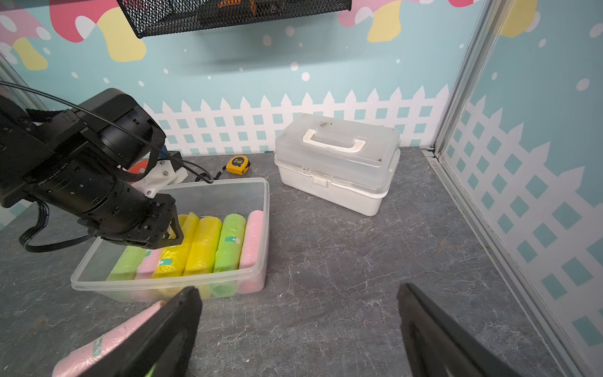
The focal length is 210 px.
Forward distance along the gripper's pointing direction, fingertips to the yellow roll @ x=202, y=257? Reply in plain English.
Around 8.5 inches to go.
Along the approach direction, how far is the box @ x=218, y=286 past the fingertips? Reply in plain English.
Around 6.6 inches to go.
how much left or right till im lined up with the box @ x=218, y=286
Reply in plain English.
Estimate: 5.0 inches left.
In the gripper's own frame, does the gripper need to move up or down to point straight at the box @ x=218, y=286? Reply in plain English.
You'd move down.
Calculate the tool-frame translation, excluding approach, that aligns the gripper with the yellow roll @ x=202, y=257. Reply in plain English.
It's 6.7 inches left and 7.4 inches down.
